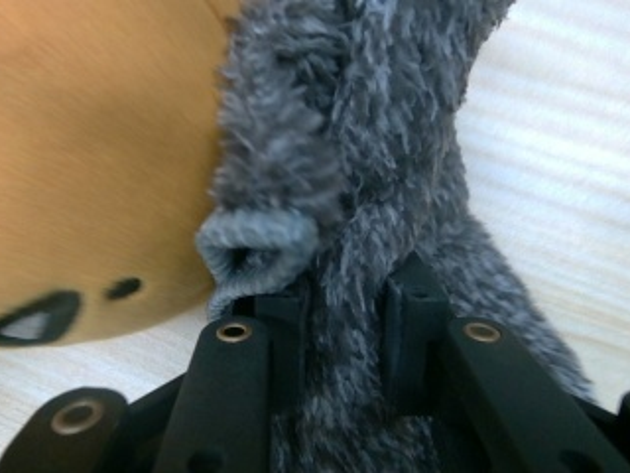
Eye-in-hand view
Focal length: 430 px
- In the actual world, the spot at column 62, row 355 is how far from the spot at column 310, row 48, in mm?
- 116 millimetres
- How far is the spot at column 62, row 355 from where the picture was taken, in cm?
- 12.6 centimetres
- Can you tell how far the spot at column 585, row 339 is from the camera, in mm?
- 131 millimetres
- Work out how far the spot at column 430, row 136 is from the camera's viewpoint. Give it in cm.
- 8.0 centimetres
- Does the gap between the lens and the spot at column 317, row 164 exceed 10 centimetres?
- nope
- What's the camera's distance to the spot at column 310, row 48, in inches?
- 2.9 inches
